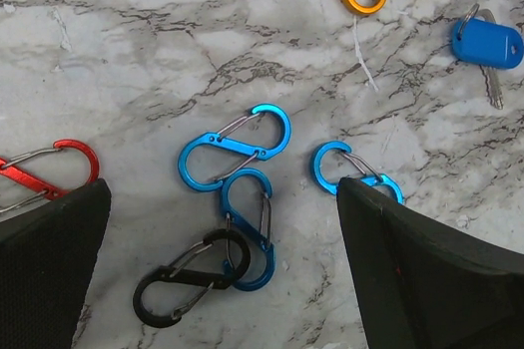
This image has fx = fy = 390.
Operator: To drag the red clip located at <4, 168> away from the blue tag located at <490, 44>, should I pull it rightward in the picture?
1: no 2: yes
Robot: 1: no
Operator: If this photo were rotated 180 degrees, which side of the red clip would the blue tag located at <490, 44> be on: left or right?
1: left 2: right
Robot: 1: left
